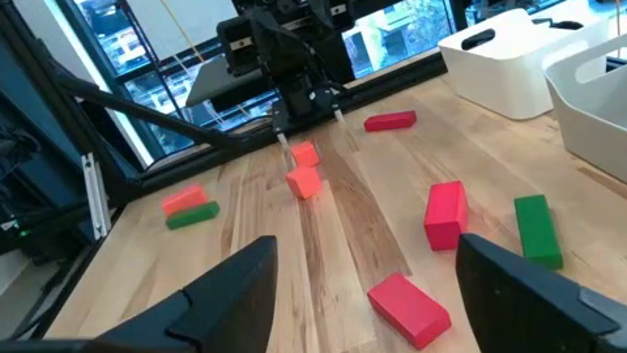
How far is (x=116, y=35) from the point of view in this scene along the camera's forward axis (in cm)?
339.6

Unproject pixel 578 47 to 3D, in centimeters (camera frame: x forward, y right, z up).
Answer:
(45.4, 29.4, 14.3)

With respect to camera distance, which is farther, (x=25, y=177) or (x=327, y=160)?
(x=25, y=177)

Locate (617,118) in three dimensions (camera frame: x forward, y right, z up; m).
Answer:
(0.412, 0.308, 0.059)

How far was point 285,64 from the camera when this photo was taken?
0.678 m

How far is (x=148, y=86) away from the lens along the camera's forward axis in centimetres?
357.0

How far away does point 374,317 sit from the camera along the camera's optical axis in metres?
0.326

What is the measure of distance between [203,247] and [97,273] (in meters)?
0.165

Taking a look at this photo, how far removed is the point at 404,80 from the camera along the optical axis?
0.754 m

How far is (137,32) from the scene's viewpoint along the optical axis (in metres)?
3.297

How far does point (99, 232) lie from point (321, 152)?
38.7 cm

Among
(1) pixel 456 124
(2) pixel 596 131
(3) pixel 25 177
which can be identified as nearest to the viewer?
(2) pixel 596 131

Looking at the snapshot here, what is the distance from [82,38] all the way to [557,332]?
4.004 m

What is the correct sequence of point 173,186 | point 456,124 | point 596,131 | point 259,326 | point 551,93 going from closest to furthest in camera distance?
1. point 259,326
2. point 596,131
3. point 551,93
4. point 456,124
5. point 173,186

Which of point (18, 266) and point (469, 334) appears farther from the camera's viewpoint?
point (18, 266)

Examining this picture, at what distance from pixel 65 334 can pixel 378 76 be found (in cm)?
63.9

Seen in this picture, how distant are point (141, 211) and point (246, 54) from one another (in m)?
0.332

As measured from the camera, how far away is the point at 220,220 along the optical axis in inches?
22.60

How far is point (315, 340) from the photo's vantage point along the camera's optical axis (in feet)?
1.084

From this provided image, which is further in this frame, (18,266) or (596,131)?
(18,266)

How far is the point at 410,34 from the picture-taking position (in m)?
3.273

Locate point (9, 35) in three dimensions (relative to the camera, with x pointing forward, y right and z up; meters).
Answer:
(0.654, -0.457, 0.212)

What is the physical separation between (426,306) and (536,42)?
0.482 metres
